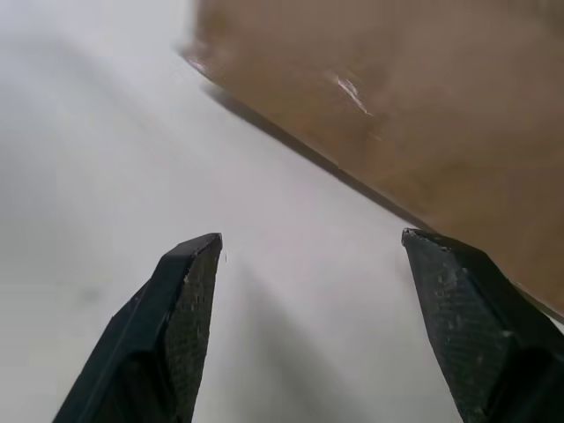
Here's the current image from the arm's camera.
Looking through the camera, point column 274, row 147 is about 18.2 cm away.
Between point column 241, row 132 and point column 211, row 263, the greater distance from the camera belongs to point column 241, row 132.
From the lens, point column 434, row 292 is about 8.0 cm away.
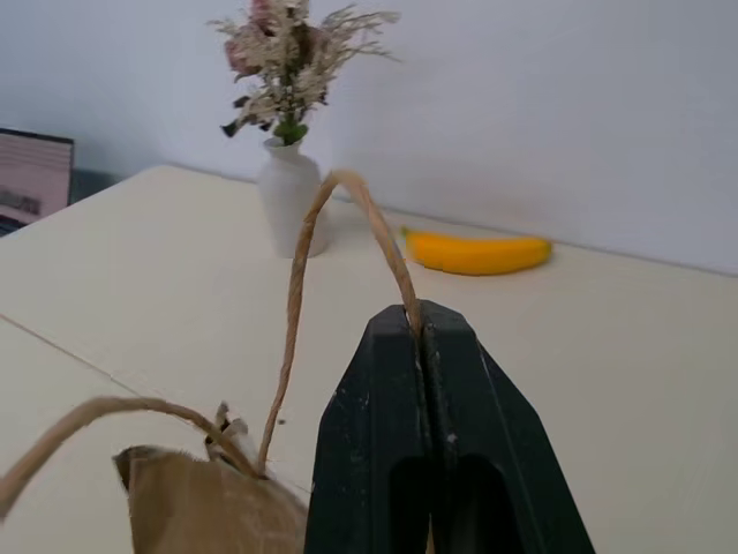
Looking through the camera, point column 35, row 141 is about 98.1 cm away.
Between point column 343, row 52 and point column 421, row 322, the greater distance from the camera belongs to point column 343, row 52.
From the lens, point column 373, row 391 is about 6.6 cm away.
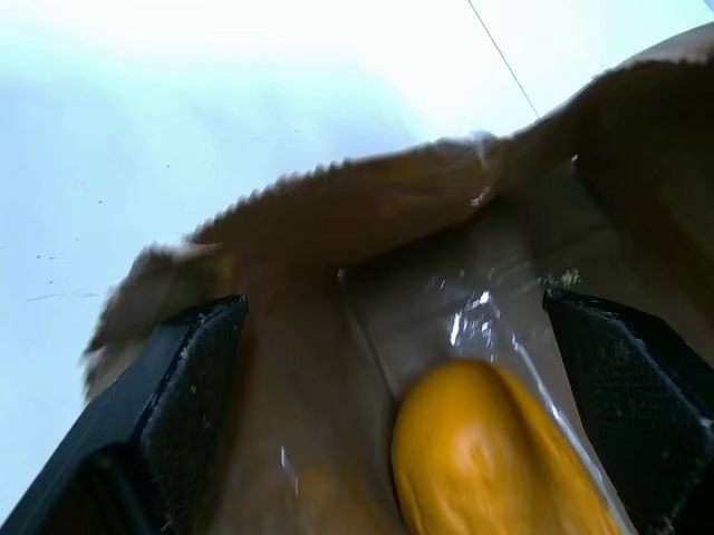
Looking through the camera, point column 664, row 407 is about 6.3 cm away.
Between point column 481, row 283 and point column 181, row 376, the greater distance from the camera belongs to point column 481, row 283.
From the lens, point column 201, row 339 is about 7.4 cm away.
